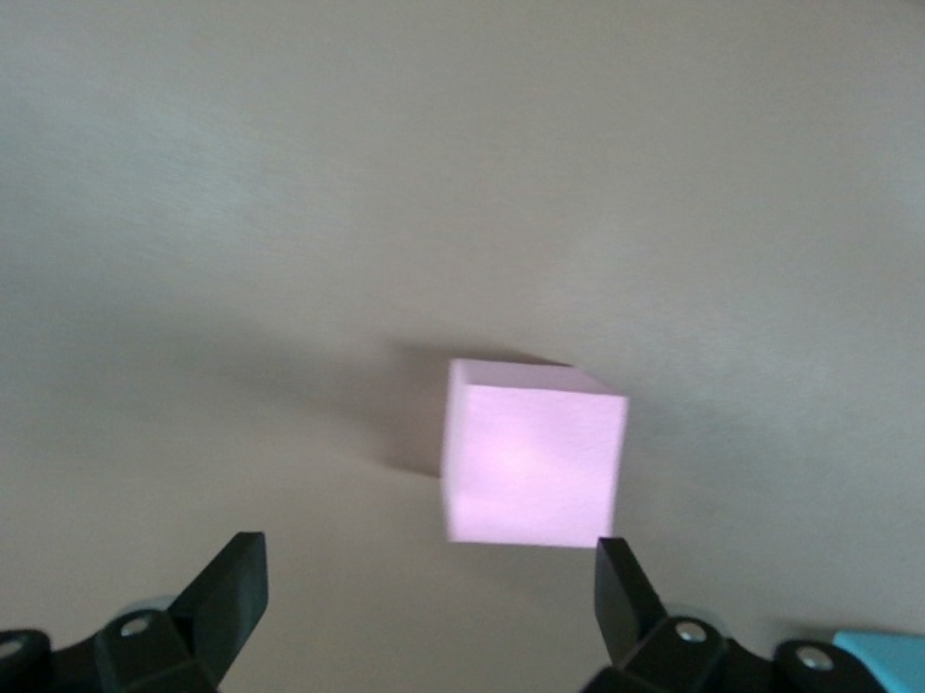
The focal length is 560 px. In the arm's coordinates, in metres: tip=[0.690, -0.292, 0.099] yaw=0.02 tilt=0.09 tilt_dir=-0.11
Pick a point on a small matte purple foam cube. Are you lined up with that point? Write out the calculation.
Small matte purple foam cube: at (535, 432)
Spot straight below the gripper: (426, 462)
Gap right in the picture: about 0.039 m
Gap up in the picture: about 0.029 m
Picture right, in the arm's axes = (cos(yaw), sin(yaw)) = (cos(0.02), sin(0.02)) = (1.000, 0.020)
Picture up, in the arm's axes = (-sin(yaw), cos(yaw)) = (-0.020, 1.000)
Move = gap right * picture right + gap up * picture up = 0.039 * (1.000, 0.020) + 0.029 * (-0.020, 1.000) = (0.038, 0.030) m
Goal = tip + move = (0.690, -0.292) + (0.038, 0.030) = (0.728, -0.262) m
Distance to move = sqrt(0.038^2 + 0.030^2) = 0.048 m
Lined up (within 0.02 m)? 0.048 >= 0.02, so no
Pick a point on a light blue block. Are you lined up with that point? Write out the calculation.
Light blue block: at (893, 657)
Spot straight below the gripper: (426, 462)
Gap right in the picture: about 0.232 m
Gap up in the picture: about -0.108 m
Picture right, in the arm's axes = (cos(yaw), sin(yaw)) = (cos(0.02), sin(0.02)) = (1.000, 0.020)
Picture up, in the arm's axes = (-sin(yaw), cos(yaw)) = (-0.020, 1.000)
Move = gap right * picture right + gap up * picture up = 0.232 * (1.000, 0.020) + (-0.108) * (-0.020, 1.000) = (0.234, -0.103) m
Goal = tip + move = (0.690, -0.292) + (0.234, -0.103) = (0.924, -0.395) m
Distance to move = sqrt(0.234^2 + (-0.103)^2) = 0.256 m
Lined up (within 0.02 m)? 0.256 >= 0.02, so no
